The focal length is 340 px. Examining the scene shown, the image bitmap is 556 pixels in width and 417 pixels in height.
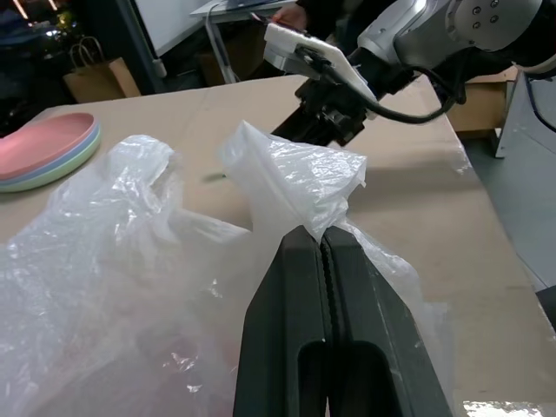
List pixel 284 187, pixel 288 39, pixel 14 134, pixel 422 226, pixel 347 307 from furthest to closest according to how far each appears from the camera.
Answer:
pixel 14 134 → pixel 422 226 → pixel 288 39 → pixel 284 187 → pixel 347 307

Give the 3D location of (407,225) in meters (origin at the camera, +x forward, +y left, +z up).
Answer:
(0.309, -0.116, -0.013)

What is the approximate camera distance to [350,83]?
24.5 cm

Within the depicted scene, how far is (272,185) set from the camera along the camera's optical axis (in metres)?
0.103

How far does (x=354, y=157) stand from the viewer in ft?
0.356

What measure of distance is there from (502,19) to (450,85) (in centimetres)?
5.8

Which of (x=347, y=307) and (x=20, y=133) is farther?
(x=20, y=133)

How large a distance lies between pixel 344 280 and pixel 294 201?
0.113 feet

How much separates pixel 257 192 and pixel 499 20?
234mm

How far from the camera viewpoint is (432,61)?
26.5 cm

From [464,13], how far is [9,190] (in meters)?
0.582

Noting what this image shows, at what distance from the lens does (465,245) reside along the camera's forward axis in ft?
0.934

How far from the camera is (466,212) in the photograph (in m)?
0.309

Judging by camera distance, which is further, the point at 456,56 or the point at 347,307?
the point at 456,56

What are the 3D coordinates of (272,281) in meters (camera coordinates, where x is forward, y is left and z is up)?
(0.068, 0.001, -0.014)

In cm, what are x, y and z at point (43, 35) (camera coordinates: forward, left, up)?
(100.1, 70.3, 52.5)

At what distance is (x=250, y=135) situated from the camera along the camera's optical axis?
0.380 feet

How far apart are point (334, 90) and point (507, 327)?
20.6cm

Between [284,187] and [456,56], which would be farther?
[456,56]

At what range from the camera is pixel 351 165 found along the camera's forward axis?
0.105m

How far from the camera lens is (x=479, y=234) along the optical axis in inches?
11.41

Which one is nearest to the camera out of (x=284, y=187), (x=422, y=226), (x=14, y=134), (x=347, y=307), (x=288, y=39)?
(x=347, y=307)

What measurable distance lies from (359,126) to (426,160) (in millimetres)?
135
